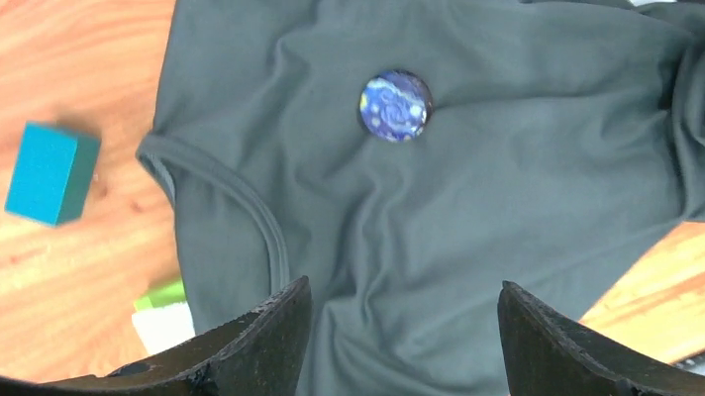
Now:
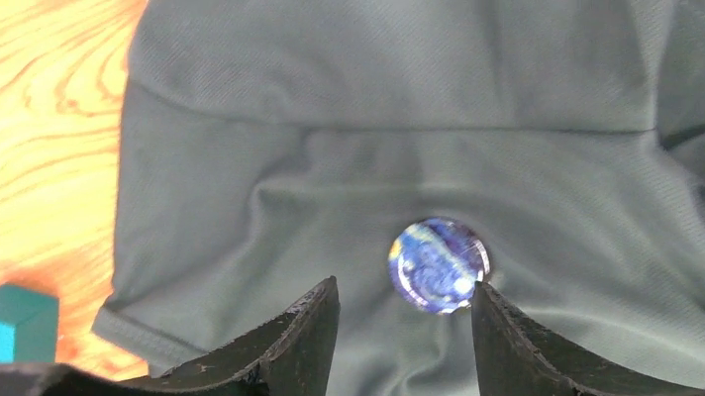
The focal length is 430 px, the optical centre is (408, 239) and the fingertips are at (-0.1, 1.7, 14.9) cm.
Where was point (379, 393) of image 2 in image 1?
[361, 214]
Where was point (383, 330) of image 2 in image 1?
[363, 164]
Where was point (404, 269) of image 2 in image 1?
[372, 113]
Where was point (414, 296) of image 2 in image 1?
[383, 130]
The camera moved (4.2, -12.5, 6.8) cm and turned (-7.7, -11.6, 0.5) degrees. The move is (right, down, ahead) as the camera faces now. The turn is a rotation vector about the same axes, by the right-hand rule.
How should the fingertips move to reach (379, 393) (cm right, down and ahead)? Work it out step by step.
Same point in image 1: (361, 214)
Lens distortion: small
With the camera's turn undone = (361, 214) rotated by (7.7, 11.6, -0.5) degrees = (448, 155)
Shift in y = 155 - 393 = -238 px
Pixels from centre = 155 - 239 = -84 px
Depth = (focal length * move down - pixels from centre * move ahead) / shift = (430 * (-12.5) - (-84) * 6.8) / (-238) = (-5375 - (-571.2)) / (-238) = -4803.8 / (-238) = 20.2 cm
Right of the camera = (x - centre x) * depth / focal length = (379 - 408) * 20.2 / 430 = -1.4 cm
Down from the camera = (y - centre y) * depth / focal length = (393 - 239) * 20.2 / 430 = 7.2 cm
From the fingertips = (right, down, depth) - fingertips = (-1.4, 7.2, 20.2) - (-0.1, 1.7, 14.9) = (-1.3, 5.5, 5.3) cm
Between the fingers? no
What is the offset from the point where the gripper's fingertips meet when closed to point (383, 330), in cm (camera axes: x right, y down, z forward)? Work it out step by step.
Same point in image 1: (363, 164)
Lens distortion: small
With the camera's turn undone = (363, 164) rotated by (7.7, 11.6, -0.5) degrees = (450, 103)
Shift in y = 103 - 330 = -227 px
Pixels from centre = 103 - 239 = -136 px
Depth = (focal length * move down - pixels from centre * move ahead) / shift = (430 * (-12.5) - (-136) * 6.8) / (-227) = (-5375 - (-924.8)) / (-227) = -4450.2 / (-227) = 19.6 cm
Right of the camera = (x - centre x) * depth / focal length = (383 - 408) * 19.6 / 430 = -1.1 cm
Down from the camera = (y - centre y) * depth / focal length = (330 - 239) * 19.6 / 430 = 4.1 cm
From the fingertips = (right, down, depth) - fingertips = (-1.1, 4.1, 19.6) - (-0.1, 1.7, 14.9) = (-1.0, 2.4, 4.7) cm
Between the fingers? no
